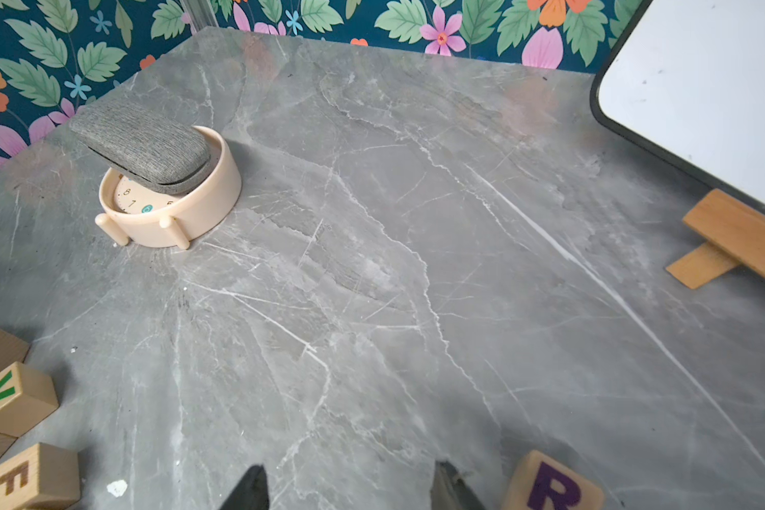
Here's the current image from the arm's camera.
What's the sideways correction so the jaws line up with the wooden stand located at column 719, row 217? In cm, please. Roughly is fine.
That's 20 cm right.

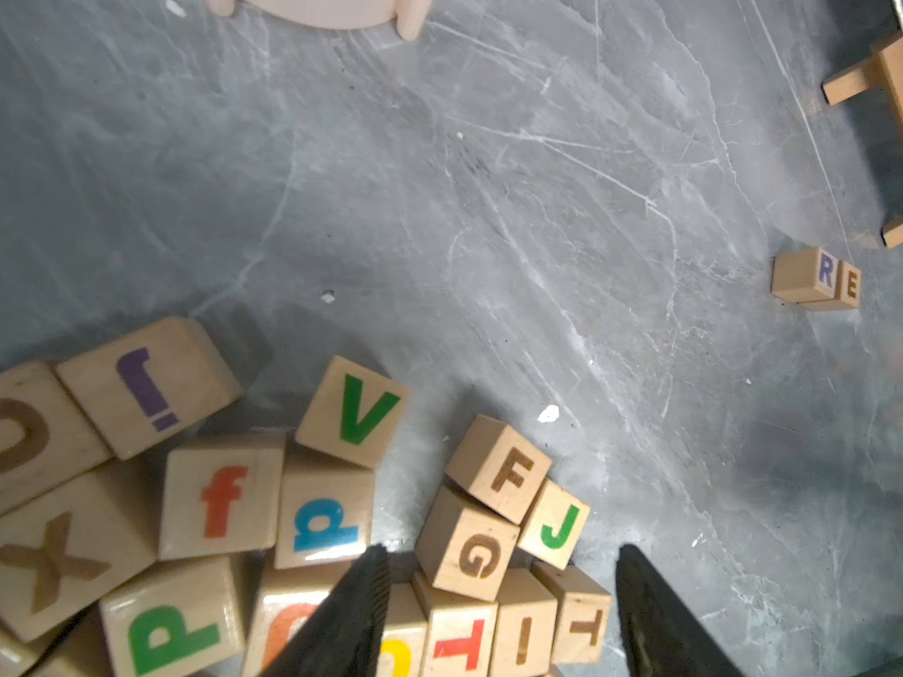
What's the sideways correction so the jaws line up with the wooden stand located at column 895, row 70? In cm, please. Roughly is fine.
That's 30 cm right.

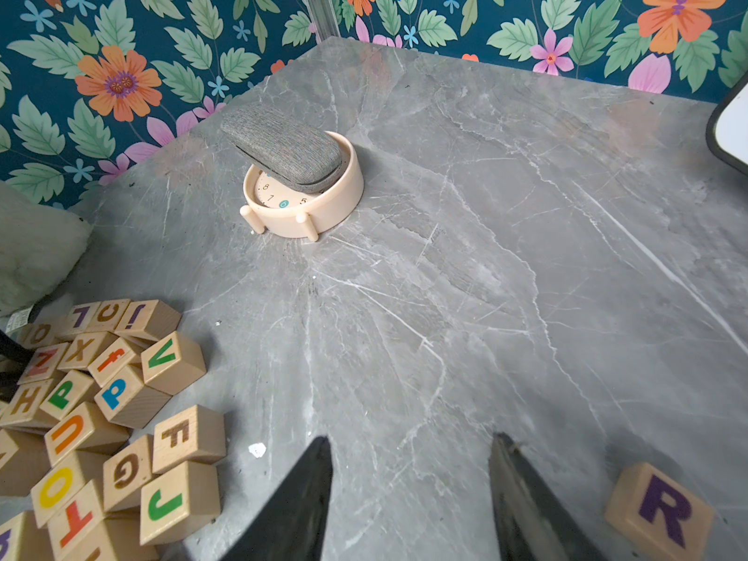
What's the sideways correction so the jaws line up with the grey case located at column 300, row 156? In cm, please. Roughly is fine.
That's 10 cm left.

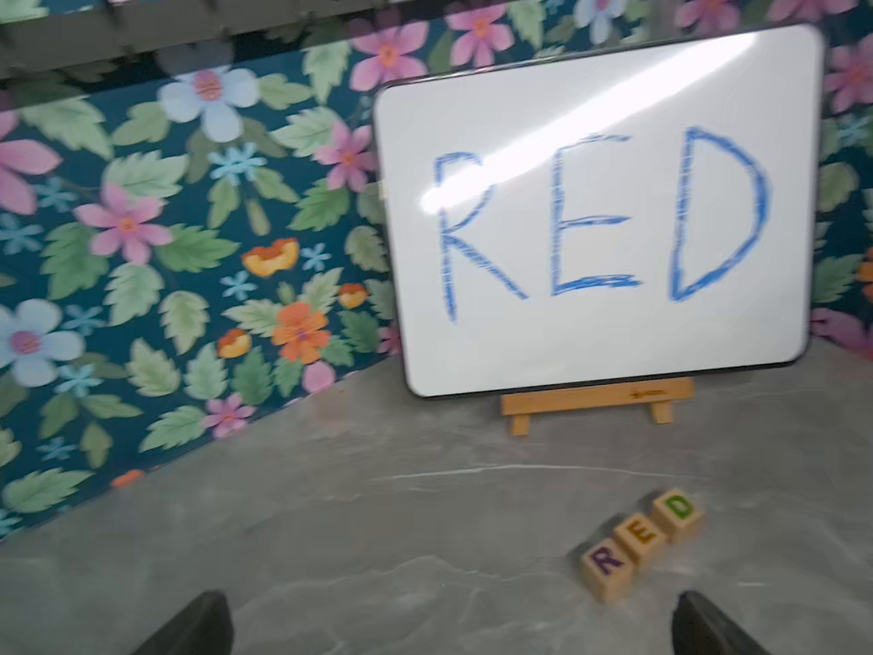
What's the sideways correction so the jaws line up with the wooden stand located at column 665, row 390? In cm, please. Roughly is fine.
That's 21 cm right.

